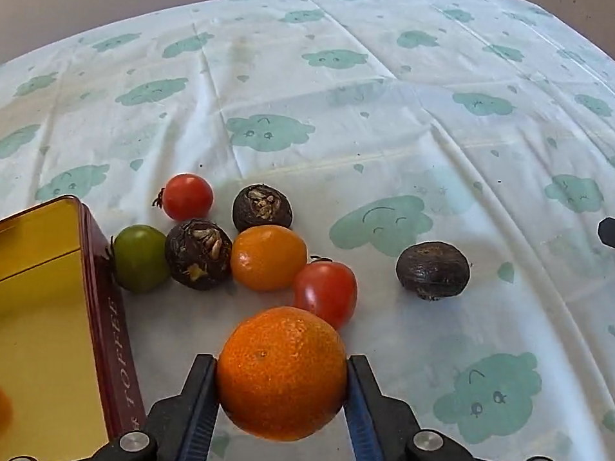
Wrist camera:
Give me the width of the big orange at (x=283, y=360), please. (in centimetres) approx. 4 centimetres
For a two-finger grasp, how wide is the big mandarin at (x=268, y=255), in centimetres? approx. 4 centimetres
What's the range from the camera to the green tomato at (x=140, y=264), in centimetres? approx. 20 centimetres
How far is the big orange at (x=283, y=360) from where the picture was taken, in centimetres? approx. 10 centimetres
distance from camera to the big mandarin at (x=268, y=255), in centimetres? approx. 20 centimetres
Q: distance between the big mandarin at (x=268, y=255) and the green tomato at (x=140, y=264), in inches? approx. 3 inches
